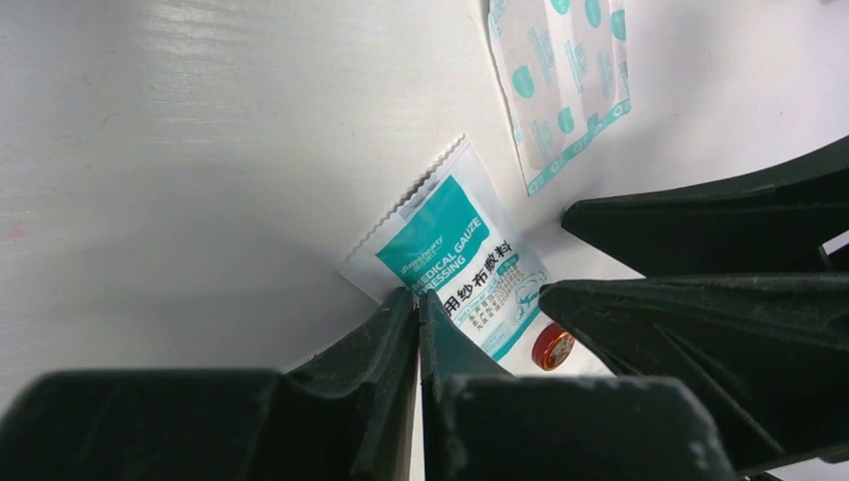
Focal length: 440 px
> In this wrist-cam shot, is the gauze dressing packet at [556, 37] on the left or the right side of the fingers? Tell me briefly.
Relative to the gripper, the gauze dressing packet at [556, 37] is on the right.
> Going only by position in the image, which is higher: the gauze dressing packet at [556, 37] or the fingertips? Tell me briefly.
In the image, the gauze dressing packet at [556, 37] appears higher than the fingertips.
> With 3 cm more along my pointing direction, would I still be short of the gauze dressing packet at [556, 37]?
yes
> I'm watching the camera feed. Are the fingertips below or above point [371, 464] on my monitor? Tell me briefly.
In the camera image, the fingertips are above point [371, 464].
